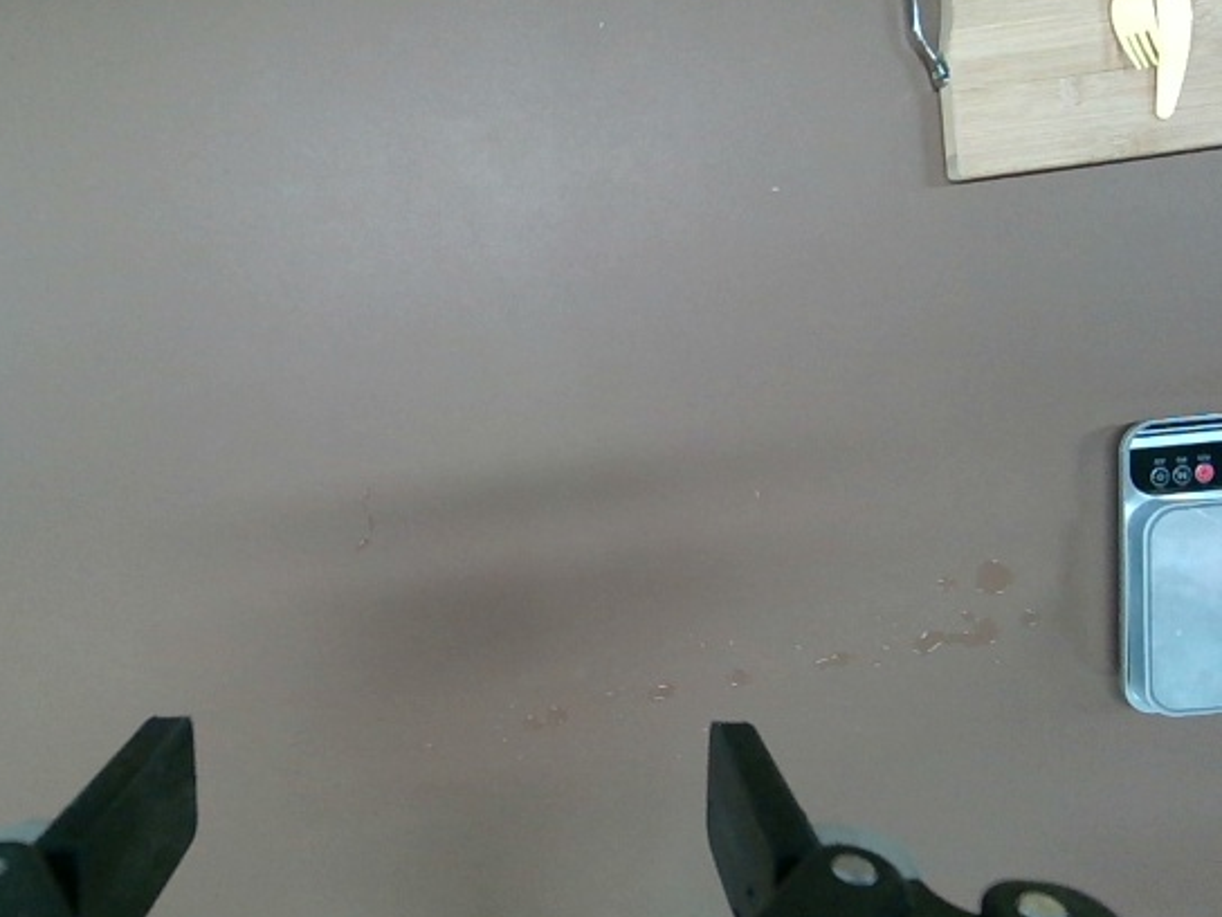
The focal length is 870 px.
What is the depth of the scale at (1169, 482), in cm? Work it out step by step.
Real size ≈ 19.6 cm
Edge pixels: (1170, 419), (1170, 713)
Size in the image = 713 − 419 = 294 px
Distance from the camera = focal length × real size / size in the image = 870 × 19.6 / 294 = 58.0 cm
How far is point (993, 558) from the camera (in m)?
0.593
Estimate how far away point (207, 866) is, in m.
0.624
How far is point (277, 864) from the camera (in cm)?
62.3
